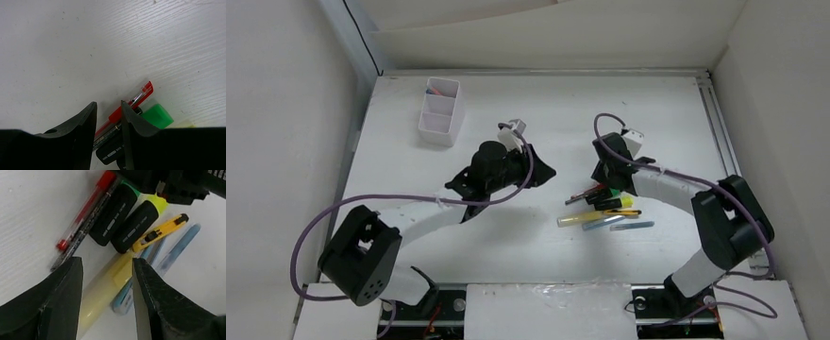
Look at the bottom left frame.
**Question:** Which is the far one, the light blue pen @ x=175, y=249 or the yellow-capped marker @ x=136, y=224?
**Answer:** The light blue pen.

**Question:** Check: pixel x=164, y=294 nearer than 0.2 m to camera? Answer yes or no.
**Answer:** Yes.

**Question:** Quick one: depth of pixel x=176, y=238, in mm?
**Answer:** 413 mm.

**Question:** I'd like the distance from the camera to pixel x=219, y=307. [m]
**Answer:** 0.463 m.

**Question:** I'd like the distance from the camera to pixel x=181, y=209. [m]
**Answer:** 0.429 m.

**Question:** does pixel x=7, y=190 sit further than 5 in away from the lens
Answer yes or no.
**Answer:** Yes.

